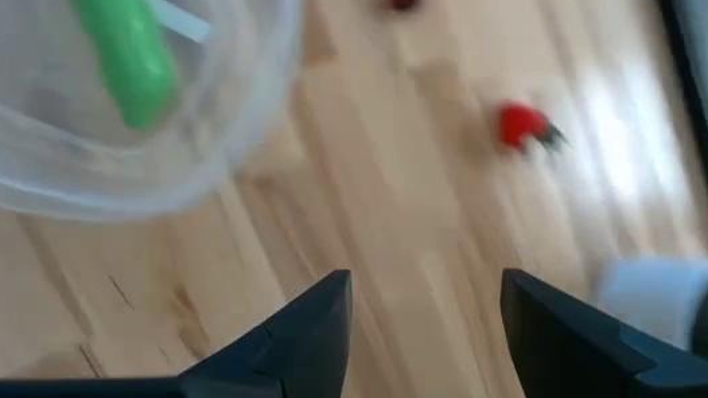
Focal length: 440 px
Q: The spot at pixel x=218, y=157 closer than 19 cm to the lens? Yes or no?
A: No.
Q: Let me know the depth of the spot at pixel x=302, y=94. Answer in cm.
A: 26.5 cm.
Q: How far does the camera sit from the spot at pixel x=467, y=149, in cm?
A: 30.7 cm.
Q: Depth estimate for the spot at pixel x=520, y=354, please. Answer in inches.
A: 3.6 in.
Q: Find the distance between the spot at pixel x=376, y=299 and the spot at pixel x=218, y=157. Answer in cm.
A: 12.5 cm.
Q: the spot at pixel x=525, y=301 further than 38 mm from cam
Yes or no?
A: Yes.
